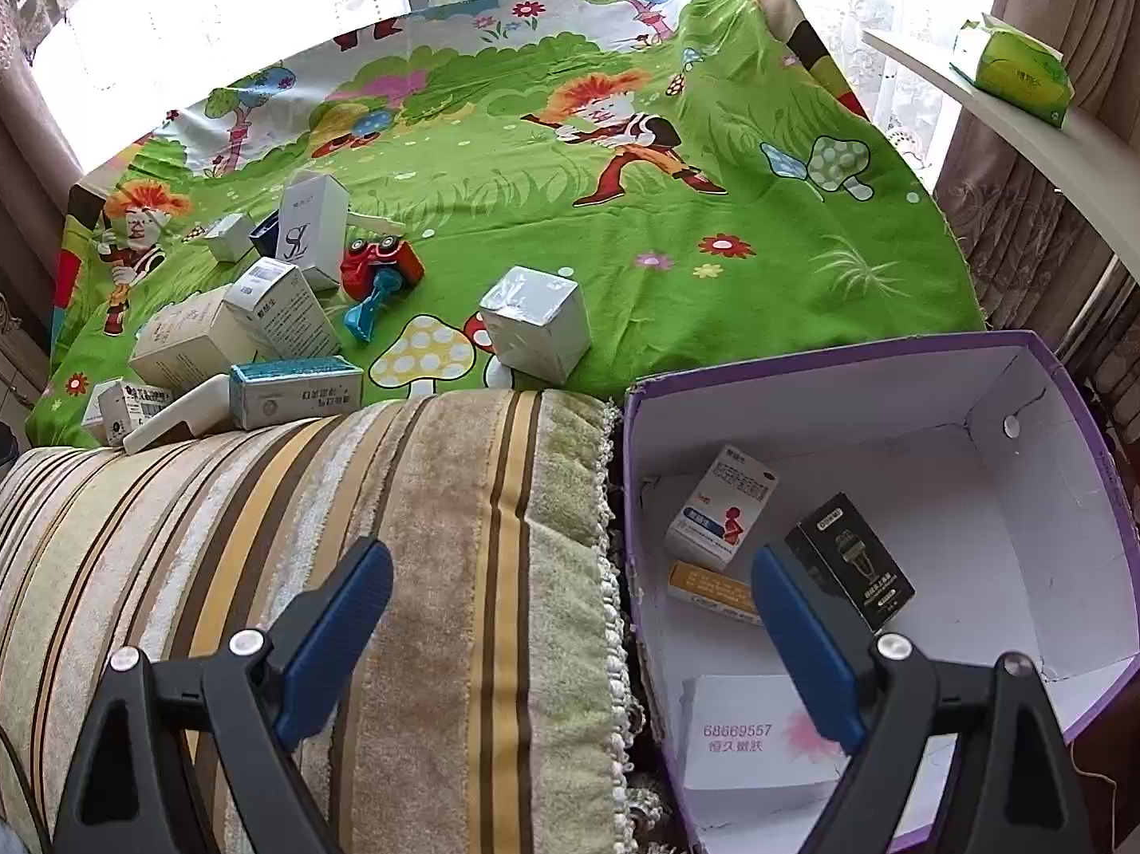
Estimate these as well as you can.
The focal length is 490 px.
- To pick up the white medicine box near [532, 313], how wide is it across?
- 59 millimetres
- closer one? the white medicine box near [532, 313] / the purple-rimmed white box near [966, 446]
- the white medicine box
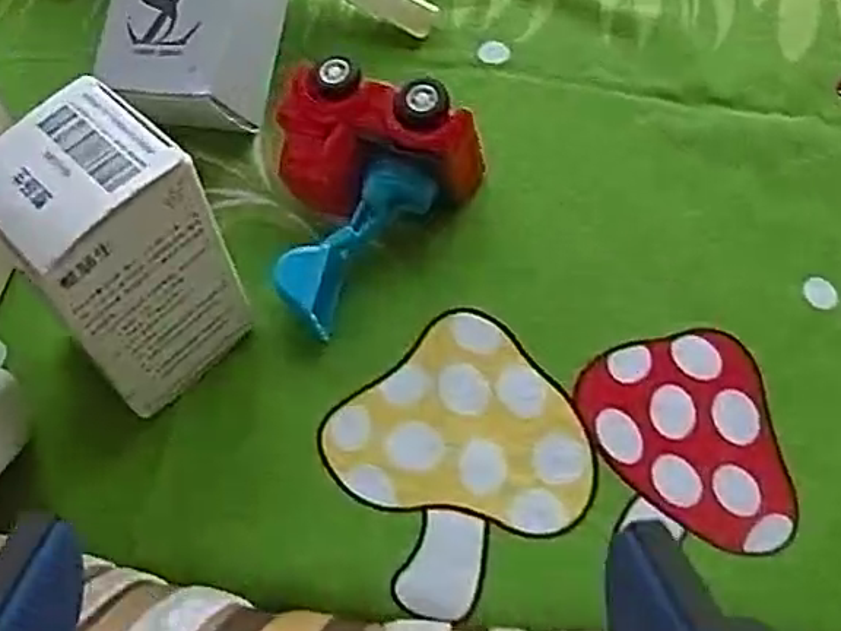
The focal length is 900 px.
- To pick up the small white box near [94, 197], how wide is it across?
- 38 millimetres
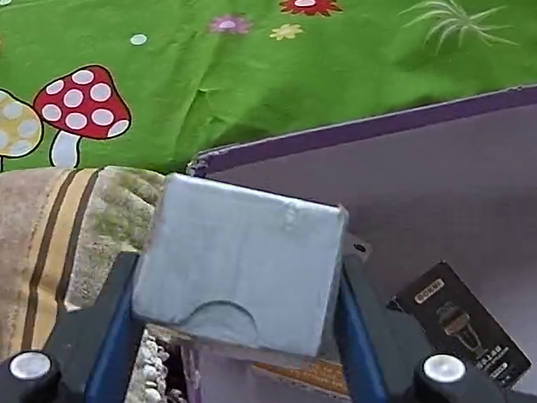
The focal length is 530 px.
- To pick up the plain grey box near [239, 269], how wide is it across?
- 40 millimetres
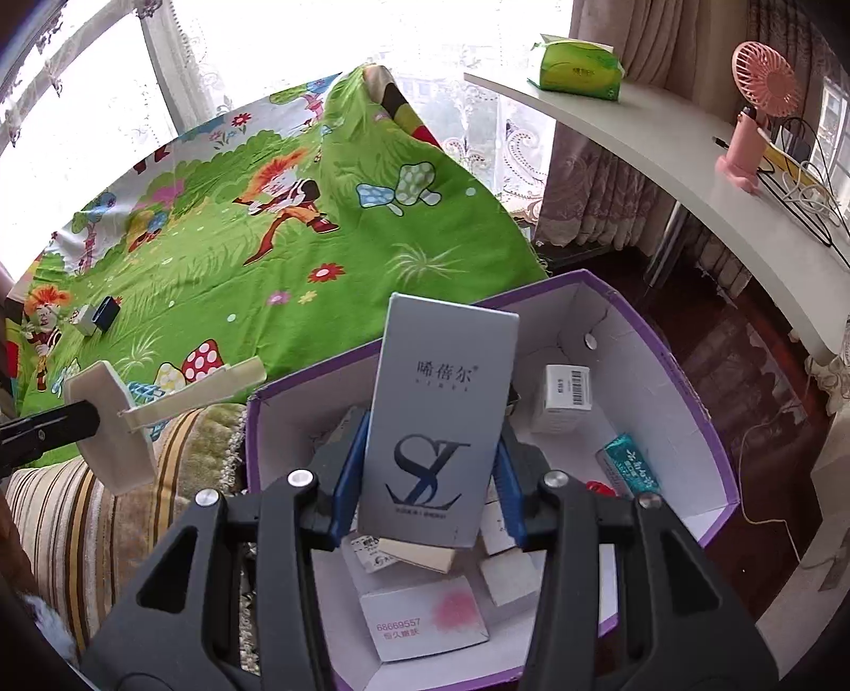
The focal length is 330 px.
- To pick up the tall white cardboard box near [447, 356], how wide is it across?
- 40 millimetres
